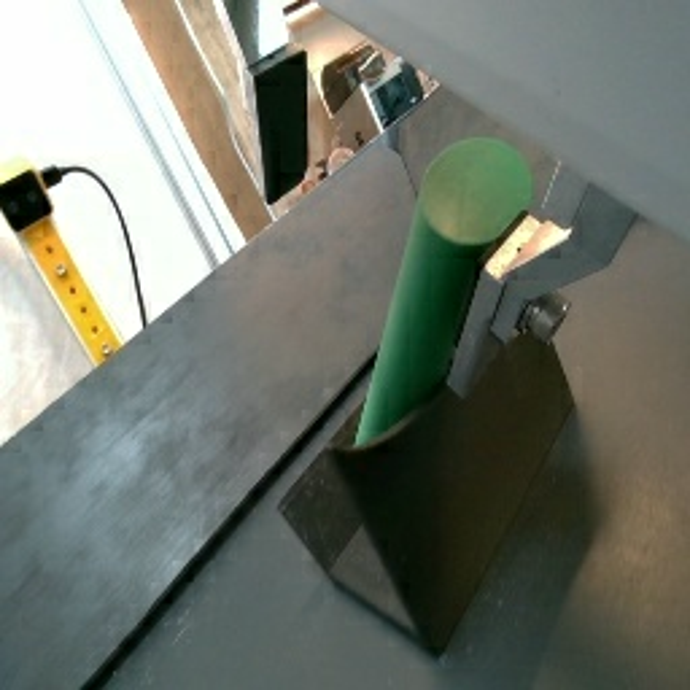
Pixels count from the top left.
Measure how far point x=214, y=114 and point x=117, y=273 are from each other. (in millimeters) Roughly is fine. Just the number.
2730
Measure how far point x=567, y=656 and point x=249, y=254 are from each other. (in millimeters) Roughly is fine. Just the number.
440
Measure how far point x=548, y=157 and point x=41, y=540 are from each other. (in millimeters) Roughly is fine. Just the number.
502
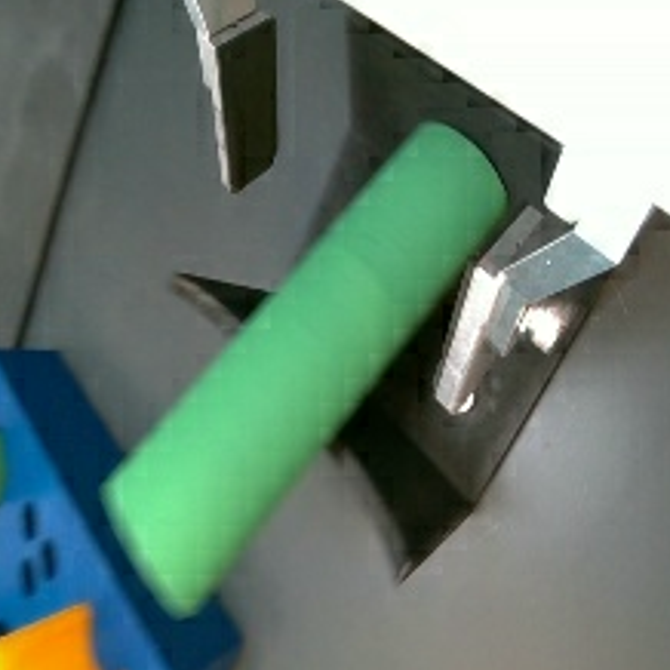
Measure how far point x=81, y=232 and point x=87, y=127 are from each other. (in millimeters) Roughly is fine. Just the number.
58
Measure how far point x=271, y=487 and point x=505, y=650 are from each other. (in millimeters) Roughly is fine. Just the number.
117
Measure how far point x=127, y=410 and point x=118, y=185 are from each other. (in millimeters) Roughly is fine. Just the number.
117
